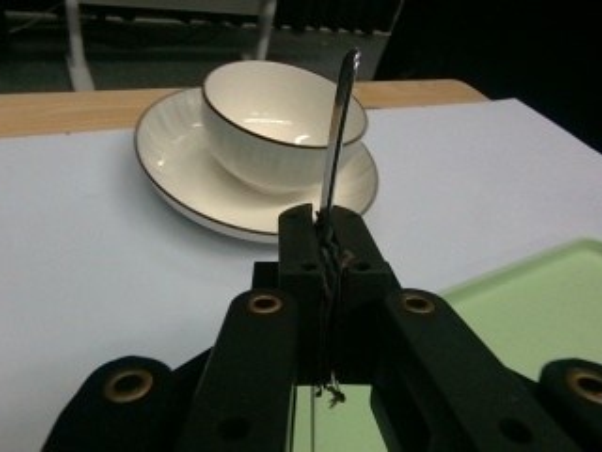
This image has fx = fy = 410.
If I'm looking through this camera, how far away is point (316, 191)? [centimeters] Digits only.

31.6

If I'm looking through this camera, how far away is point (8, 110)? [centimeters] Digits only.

33.5

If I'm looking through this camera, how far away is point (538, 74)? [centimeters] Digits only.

114.1

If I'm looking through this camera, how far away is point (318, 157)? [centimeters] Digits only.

25.1

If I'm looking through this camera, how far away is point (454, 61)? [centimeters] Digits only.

145.1

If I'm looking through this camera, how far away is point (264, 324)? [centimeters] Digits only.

6.8

